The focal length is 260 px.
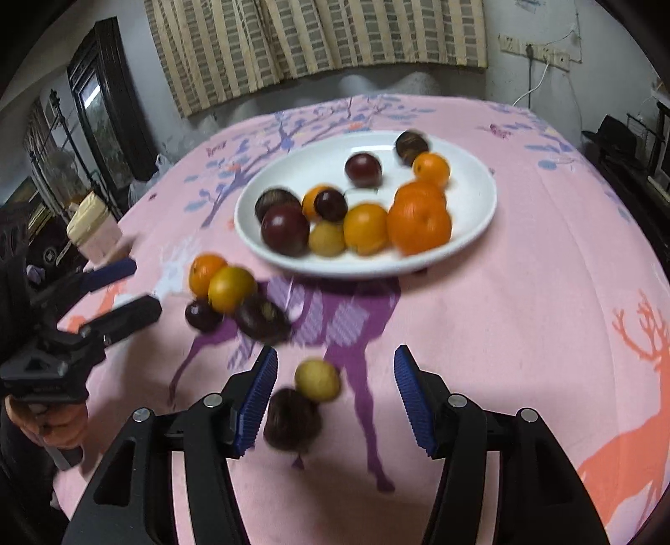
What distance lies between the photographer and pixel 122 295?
25.0 cm

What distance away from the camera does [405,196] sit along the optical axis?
0.532 ft

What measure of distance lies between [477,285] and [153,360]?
274mm

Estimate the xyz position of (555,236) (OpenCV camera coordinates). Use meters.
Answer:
(0.200, -0.045, 0.169)

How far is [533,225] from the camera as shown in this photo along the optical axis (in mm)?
184

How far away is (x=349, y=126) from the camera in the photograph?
40.7 centimetres

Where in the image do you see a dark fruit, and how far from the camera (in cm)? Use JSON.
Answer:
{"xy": [291, 419], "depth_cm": 11.8}

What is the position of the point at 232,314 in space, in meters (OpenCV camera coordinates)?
(-0.078, 0.021, 0.182)

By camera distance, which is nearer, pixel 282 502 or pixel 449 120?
pixel 282 502

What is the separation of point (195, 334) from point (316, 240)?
128mm

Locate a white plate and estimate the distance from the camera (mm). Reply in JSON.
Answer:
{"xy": [469, 235], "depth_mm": 153}

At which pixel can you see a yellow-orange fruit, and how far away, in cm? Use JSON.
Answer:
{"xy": [231, 288], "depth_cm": 17.5}

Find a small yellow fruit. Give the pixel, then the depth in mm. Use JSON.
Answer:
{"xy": [317, 380], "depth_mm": 133}

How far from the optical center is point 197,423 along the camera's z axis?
0.061m

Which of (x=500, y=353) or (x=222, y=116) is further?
(x=222, y=116)

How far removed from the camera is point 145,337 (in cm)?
19.9

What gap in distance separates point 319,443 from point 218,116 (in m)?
1.445

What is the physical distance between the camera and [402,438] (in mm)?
118

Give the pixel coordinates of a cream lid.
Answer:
[91,226]

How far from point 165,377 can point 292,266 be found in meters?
0.143

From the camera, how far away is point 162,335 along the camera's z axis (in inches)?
7.80
